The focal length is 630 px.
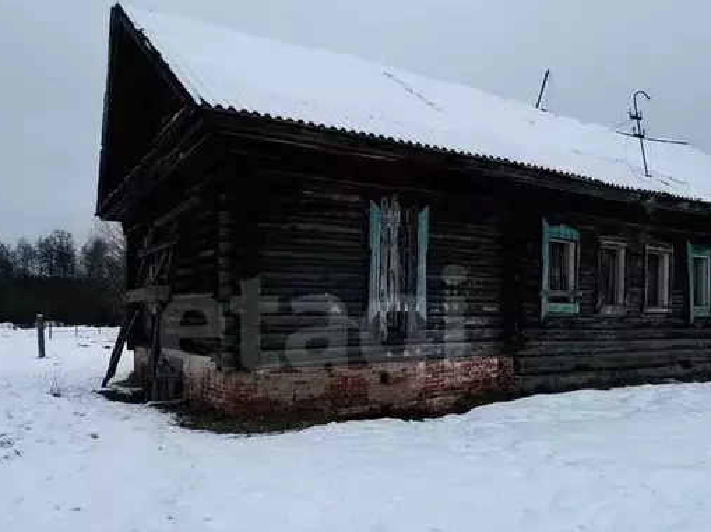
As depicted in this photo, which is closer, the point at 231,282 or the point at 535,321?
the point at 231,282

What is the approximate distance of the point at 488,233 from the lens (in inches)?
414

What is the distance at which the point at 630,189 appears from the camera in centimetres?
1142

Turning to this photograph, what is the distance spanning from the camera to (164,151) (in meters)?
9.66

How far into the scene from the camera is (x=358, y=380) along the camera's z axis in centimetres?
886

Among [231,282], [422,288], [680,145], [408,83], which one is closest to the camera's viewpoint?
[231,282]

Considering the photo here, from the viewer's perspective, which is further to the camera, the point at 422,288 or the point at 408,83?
the point at 408,83

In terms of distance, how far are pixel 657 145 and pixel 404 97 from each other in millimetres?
8579

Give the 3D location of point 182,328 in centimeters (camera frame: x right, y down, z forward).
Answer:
(-271, 98, 959)

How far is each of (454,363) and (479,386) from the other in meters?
0.68

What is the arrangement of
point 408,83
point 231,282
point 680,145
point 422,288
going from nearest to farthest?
point 231,282
point 422,288
point 408,83
point 680,145

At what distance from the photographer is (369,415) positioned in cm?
881

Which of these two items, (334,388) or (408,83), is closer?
(334,388)

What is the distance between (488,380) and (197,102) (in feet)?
20.7

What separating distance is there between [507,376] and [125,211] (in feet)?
27.4

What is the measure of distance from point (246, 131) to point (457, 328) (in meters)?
4.56

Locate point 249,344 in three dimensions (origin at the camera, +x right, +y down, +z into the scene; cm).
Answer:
(-140, 103, 809)

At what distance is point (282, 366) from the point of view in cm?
826

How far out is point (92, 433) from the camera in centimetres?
702

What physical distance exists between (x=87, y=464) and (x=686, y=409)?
870 cm

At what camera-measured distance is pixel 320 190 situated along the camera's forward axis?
884 centimetres

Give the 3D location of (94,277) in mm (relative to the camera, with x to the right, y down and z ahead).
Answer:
(-23654, 1039, 55630)

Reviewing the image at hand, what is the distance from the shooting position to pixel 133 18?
984 cm
